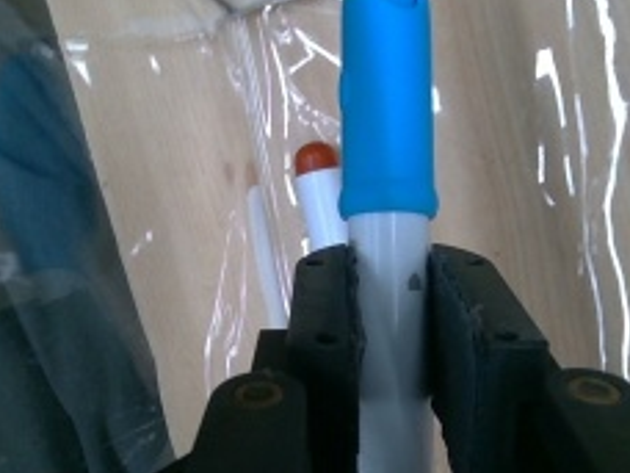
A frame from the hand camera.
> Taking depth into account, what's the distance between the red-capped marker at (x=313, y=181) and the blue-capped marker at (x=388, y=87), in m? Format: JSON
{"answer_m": 0.084}
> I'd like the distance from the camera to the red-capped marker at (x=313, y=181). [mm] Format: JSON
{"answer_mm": 189}
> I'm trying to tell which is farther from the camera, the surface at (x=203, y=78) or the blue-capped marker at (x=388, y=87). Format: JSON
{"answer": "surface at (x=203, y=78)"}
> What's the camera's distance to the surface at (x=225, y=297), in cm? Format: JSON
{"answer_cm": 21.5}
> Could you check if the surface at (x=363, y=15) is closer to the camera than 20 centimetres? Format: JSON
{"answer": true}
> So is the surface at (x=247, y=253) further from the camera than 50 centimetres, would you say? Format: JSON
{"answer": false}
